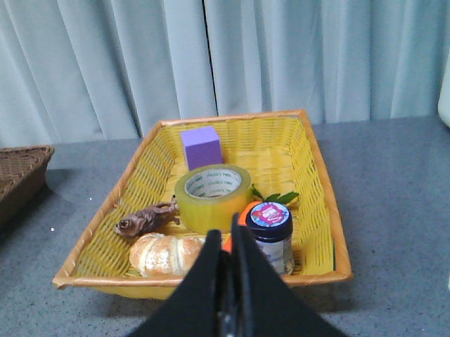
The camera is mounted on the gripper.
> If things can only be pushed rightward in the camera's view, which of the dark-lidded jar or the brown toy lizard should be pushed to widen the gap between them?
The dark-lidded jar.
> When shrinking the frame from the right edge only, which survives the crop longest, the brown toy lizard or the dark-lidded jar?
The brown toy lizard.
